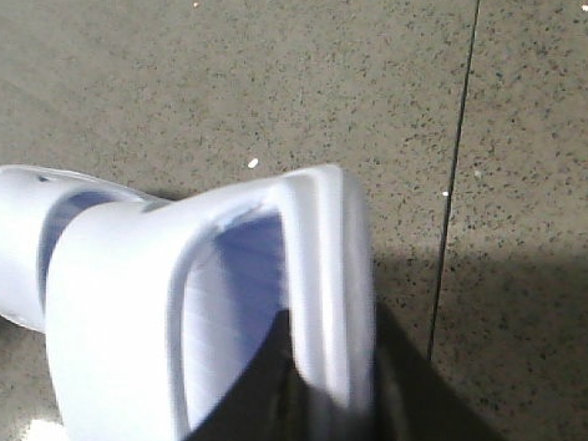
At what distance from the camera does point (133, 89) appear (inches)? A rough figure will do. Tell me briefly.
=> The depth of point (133, 89) is 23 in.
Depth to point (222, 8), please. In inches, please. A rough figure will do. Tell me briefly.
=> Measured from the camera, point (222, 8) is 21 in away.
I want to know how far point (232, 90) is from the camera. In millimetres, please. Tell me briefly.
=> In camera coordinates, point (232, 90) has a depth of 490 mm.
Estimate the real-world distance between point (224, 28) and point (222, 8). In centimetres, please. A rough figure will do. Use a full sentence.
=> The actual distance between point (224, 28) and point (222, 8) is close to 3 cm.
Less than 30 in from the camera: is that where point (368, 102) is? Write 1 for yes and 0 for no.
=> 1
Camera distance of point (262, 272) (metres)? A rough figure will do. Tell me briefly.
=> The depth of point (262, 272) is 0.14 m.
